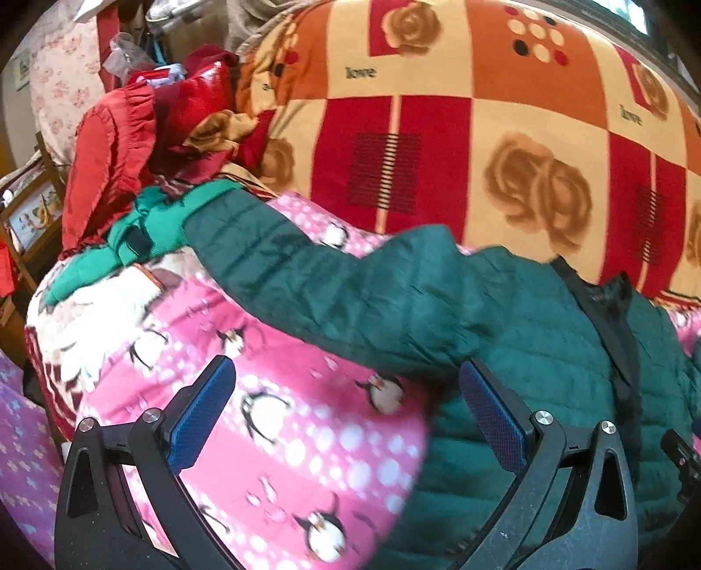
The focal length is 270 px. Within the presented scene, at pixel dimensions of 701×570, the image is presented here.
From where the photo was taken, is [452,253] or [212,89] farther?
[212,89]

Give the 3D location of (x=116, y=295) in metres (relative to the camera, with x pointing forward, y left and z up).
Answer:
(0.251, 0.294, -0.010)

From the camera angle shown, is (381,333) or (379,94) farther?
(379,94)

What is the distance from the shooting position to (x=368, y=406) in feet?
0.751

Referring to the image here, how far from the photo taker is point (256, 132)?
450mm

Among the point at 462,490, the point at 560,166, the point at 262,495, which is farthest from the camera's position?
the point at 560,166

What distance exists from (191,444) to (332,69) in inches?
22.26

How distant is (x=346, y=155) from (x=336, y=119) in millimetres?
79

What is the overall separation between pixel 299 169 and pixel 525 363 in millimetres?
463

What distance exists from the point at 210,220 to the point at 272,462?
30.1 cm

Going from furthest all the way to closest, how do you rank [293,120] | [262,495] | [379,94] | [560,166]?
[293,120]
[379,94]
[560,166]
[262,495]

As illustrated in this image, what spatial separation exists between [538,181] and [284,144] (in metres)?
0.455

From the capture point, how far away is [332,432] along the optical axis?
21.3cm

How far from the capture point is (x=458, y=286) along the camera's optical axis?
0.242 metres

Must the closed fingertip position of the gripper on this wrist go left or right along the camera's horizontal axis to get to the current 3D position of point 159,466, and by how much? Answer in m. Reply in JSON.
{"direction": "left", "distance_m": 0.047}

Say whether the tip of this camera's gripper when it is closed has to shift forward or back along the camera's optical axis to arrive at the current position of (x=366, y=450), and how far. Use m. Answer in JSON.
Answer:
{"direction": "forward", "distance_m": 0.065}

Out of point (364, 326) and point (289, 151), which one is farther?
point (289, 151)

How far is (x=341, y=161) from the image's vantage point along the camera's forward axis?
0.435 meters

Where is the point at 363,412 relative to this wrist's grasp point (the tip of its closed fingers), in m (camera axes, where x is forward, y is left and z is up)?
(0.094, -0.015, -0.077)

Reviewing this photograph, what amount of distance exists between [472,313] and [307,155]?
0.392 m

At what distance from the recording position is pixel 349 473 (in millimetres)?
183

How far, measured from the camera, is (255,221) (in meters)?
0.346

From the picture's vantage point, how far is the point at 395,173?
0.411 meters

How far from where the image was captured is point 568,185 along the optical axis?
11.83 inches

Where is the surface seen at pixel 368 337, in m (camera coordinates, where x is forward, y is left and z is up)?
(0.221, -0.018, -0.041)

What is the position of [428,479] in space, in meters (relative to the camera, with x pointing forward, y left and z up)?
(0.158, -0.061, -0.143)

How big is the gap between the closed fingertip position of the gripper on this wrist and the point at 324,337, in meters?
0.111
